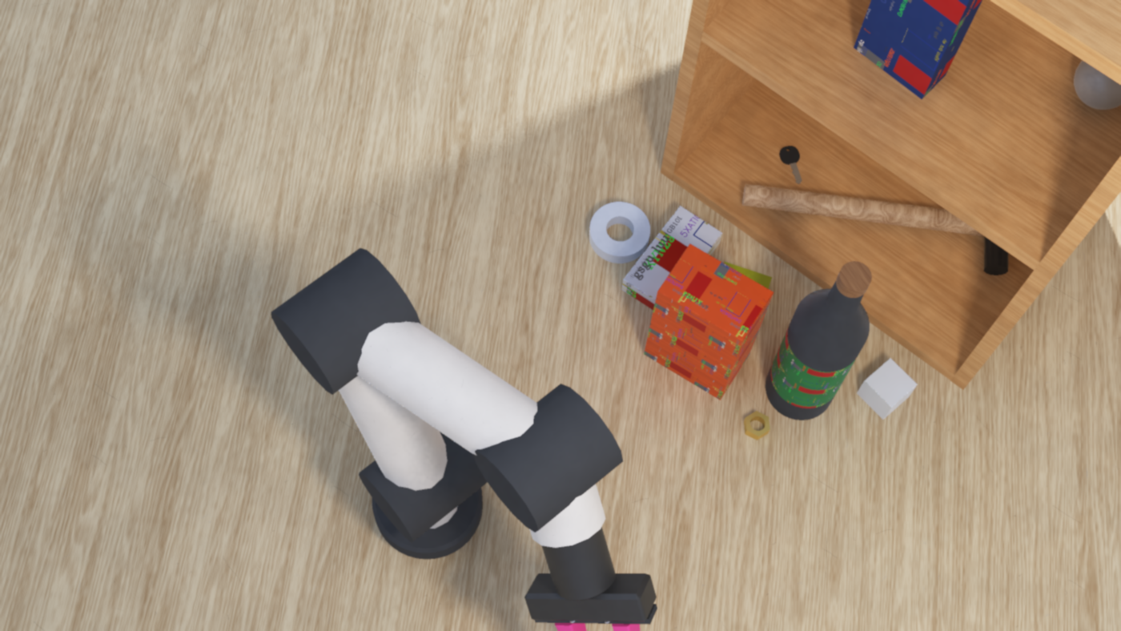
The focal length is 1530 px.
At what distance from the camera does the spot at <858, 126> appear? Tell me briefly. Somewhere near 1.46 m.
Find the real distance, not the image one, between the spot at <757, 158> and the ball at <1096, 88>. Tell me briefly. Straight line: 0.44 m.
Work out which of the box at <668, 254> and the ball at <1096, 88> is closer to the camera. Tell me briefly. I'd say the ball.
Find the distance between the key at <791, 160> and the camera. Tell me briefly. The camera is 1.78 m from the key at <791, 160>.
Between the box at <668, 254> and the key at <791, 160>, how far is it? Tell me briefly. 0.19 m
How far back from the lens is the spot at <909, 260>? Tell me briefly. About 1.74 m from the camera.
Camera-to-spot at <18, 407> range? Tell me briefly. Somewhere near 1.65 m.
